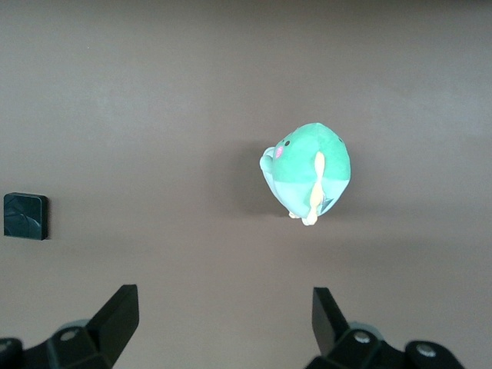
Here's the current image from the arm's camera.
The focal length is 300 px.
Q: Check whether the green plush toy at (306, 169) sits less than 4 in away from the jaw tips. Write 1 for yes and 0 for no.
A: 0
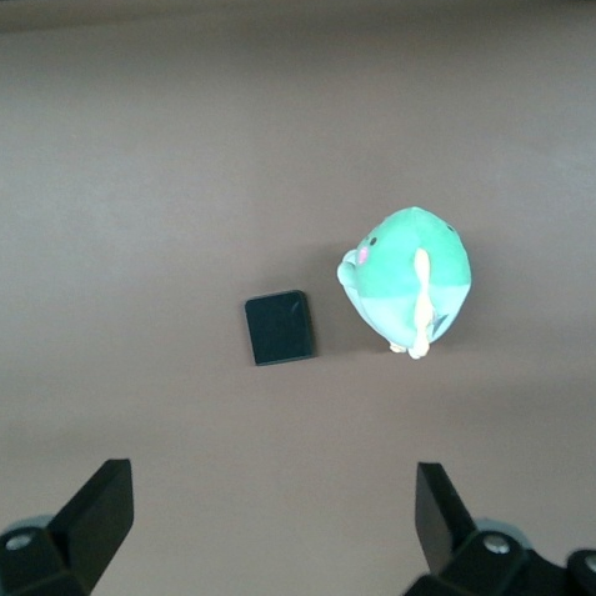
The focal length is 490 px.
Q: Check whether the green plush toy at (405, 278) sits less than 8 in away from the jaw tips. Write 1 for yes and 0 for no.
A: 0
